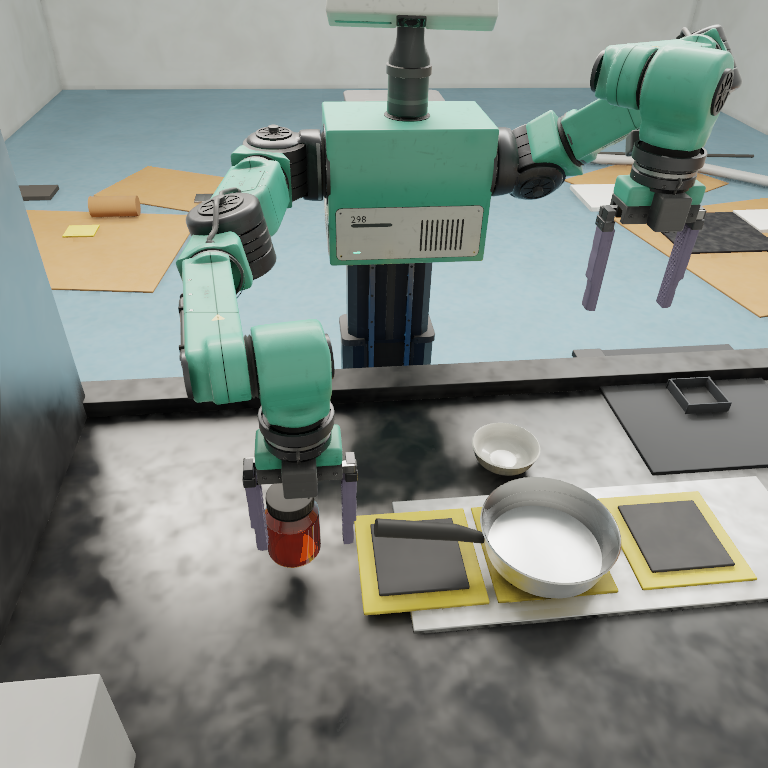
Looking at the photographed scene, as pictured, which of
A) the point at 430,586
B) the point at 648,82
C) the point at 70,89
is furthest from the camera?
the point at 70,89

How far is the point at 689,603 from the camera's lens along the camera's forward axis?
786 millimetres

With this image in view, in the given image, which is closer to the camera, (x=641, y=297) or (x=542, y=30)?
(x=641, y=297)

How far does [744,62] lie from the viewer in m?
5.894

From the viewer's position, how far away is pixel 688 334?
3.041 m

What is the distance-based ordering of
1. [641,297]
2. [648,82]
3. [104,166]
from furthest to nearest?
[104,166] → [641,297] → [648,82]

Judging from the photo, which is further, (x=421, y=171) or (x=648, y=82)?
(x=421, y=171)

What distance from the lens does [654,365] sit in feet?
3.760

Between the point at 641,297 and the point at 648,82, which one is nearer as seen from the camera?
the point at 648,82

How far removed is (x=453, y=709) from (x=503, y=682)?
0.064 m

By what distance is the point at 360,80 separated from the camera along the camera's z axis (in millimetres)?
6613

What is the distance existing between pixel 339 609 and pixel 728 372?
80.3cm

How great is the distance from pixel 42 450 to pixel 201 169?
420.3 centimetres

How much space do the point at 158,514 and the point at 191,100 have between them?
6.153 meters

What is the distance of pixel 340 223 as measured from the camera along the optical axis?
3.263 feet

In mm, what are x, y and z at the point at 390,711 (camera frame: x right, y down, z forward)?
(7, 341, 683)

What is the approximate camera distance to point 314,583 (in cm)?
80.6

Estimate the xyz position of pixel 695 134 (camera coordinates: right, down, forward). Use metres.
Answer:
(0.293, -0.235, 0.617)

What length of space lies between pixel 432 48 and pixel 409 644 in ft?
22.405

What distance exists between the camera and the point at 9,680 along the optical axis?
0.700m

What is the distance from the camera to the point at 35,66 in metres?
5.724

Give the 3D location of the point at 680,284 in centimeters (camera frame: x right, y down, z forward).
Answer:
(155.2, -52.1, 343.3)

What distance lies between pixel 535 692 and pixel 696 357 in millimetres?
718
